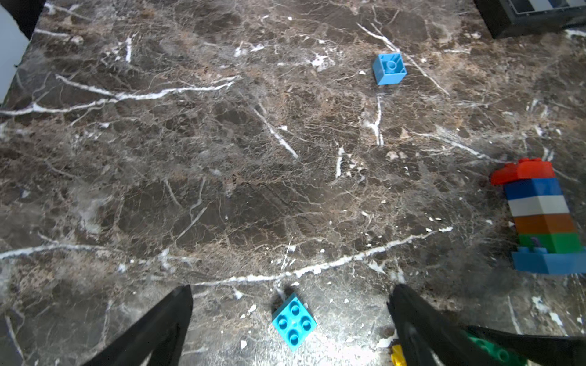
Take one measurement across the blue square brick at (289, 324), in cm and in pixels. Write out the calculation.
True span ≈ 3.1 cm
Opposite edges: (279, 332), (308, 312)
Span in the image = √((308 - 279)² + (332 - 312)²) = 35 px
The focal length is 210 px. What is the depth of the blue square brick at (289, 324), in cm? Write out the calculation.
Depth = focal length × true span / span in the image = 210 × 3.1 / 35 = 18.6 cm
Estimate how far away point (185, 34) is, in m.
0.29
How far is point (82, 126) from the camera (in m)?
0.25
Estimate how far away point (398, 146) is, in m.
0.27
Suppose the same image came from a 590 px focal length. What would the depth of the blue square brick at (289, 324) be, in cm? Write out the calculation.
Depth = focal length × true span / span in the image = 590 × 3.1 / 35 = 52.3 cm
